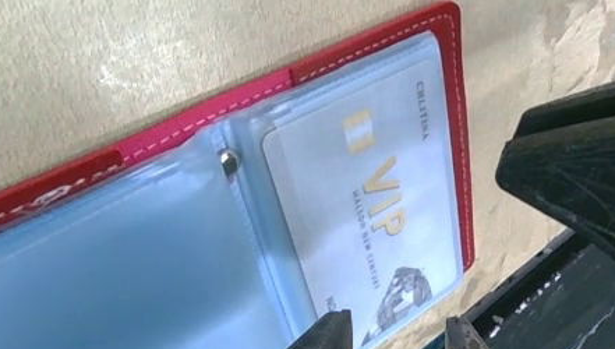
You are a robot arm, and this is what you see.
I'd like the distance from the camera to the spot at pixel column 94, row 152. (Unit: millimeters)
about 135 mm
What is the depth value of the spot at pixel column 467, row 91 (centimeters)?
about 19.6 cm
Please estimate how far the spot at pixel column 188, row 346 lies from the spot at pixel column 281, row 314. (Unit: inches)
about 1.1 in
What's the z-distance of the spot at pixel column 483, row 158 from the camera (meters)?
about 0.213 m
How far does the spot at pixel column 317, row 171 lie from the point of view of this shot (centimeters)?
about 16.0 cm
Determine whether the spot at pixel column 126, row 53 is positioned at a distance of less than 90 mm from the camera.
no
